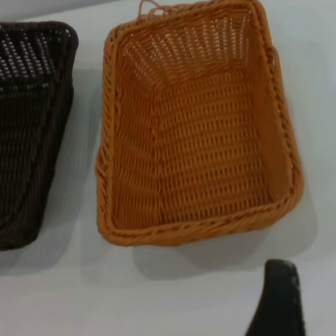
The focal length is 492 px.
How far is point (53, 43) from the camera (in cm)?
64.2
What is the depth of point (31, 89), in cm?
69.2
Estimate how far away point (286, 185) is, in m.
0.454
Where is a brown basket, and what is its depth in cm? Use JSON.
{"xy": [196, 122], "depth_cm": 60.4}
